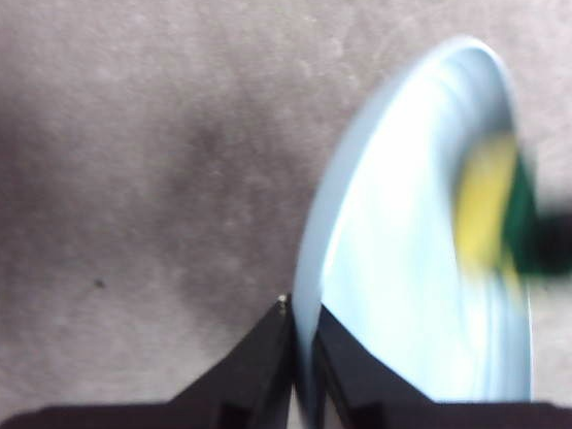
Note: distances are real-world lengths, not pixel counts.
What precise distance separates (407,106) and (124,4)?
0.177m

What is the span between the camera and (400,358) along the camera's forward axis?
0.542 feet

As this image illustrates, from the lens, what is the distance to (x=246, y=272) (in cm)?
25.0

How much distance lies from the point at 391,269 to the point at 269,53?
0.627 feet

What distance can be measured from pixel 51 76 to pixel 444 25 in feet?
1.060

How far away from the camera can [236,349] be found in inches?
3.89

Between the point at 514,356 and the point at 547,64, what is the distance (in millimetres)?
349

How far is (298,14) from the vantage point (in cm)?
32.6

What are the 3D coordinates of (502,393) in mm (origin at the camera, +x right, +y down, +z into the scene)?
(104, 86, 222)

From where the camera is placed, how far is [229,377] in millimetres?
87

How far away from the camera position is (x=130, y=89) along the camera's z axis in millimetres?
247

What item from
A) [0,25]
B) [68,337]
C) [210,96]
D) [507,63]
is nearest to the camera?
[68,337]

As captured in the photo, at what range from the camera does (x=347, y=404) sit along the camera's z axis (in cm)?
7.6

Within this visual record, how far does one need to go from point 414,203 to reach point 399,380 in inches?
4.02

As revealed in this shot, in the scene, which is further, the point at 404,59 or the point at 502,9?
the point at 502,9

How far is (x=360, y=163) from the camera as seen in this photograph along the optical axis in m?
0.156

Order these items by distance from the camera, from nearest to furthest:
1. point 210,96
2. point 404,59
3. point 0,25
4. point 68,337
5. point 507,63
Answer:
point 68,337, point 0,25, point 210,96, point 404,59, point 507,63

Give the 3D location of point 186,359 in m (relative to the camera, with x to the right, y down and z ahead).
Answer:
(-0.047, 0.068, 0.222)

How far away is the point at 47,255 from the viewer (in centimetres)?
20.7

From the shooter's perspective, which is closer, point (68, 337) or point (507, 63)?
point (68, 337)

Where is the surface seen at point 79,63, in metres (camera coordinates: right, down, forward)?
(-0.103, -0.076, 0.239)

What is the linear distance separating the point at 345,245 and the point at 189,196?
11.8cm
